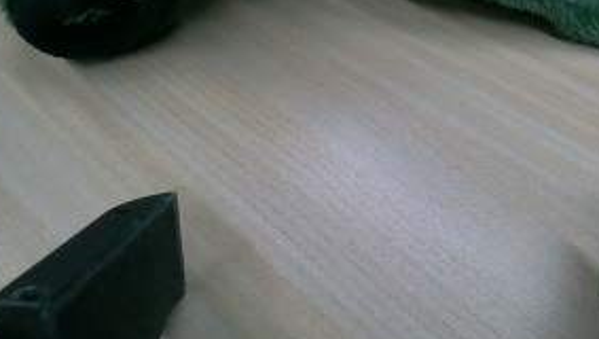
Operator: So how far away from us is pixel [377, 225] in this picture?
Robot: 104 mm
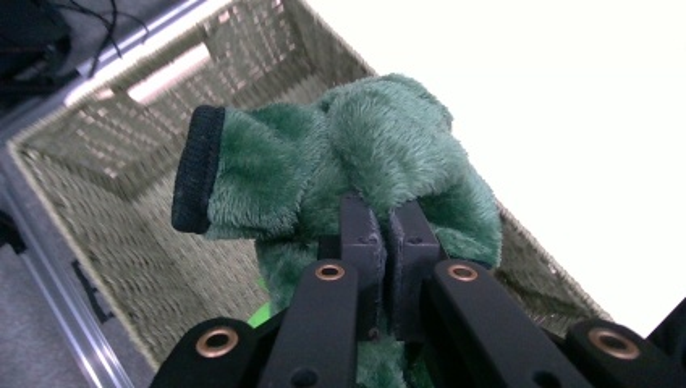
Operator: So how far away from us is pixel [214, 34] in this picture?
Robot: 318 mm
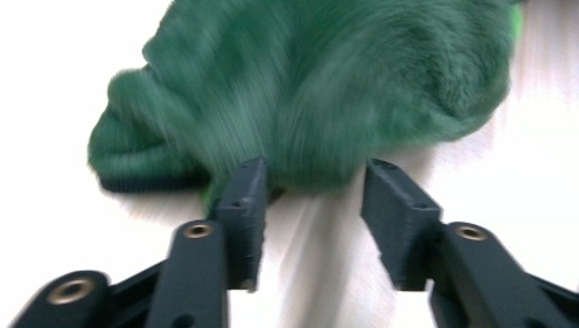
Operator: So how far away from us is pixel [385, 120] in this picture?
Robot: 97 mm
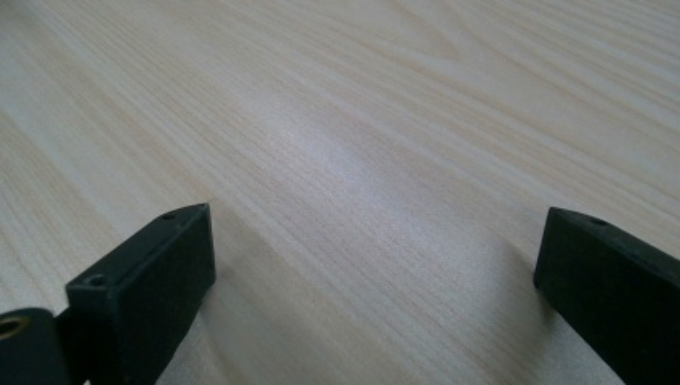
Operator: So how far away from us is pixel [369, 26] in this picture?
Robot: 149 mm
